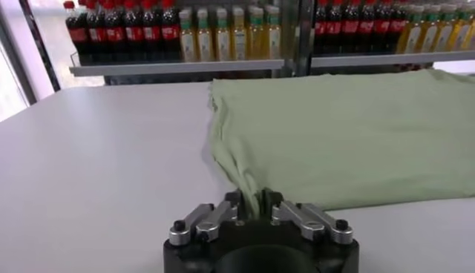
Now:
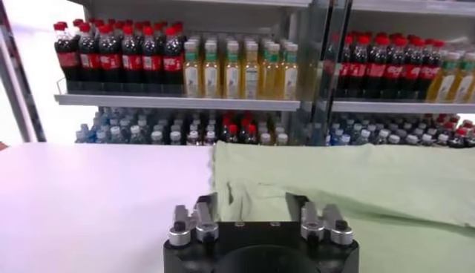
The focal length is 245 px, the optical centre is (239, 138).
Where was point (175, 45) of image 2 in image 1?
[171, 15]
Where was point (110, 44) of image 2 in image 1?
[114, 18]
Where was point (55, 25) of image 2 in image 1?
[64, 4]
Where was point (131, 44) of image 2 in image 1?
[133, 17]
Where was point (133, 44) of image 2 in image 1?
[134, 17]
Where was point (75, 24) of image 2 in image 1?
[81, 2]
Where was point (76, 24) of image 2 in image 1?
[82, 3]
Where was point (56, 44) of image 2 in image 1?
[67, 21]
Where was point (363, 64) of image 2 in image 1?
[338, 22]
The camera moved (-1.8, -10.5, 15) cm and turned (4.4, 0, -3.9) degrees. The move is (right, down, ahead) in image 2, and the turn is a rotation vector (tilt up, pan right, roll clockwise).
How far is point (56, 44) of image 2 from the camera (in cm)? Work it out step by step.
In image 1: (67, 21)
Lens distortion: small
With the camera's turn undone = (67, 21) rotated by (-4.4, 0, 3.9) degrees = (80, 32)
Disparity in x = 80 - 56 = 24 px
Pixels from centre = 80 - 239 = -159 px
Depth = (focal length * move right - pixels from centre * move ahead) / disparity = (245 * (-1.8) - (-159) * 15) / 24 = (-441 - (-2385)) / 24 = 1944 / 24 = 81.0 cm
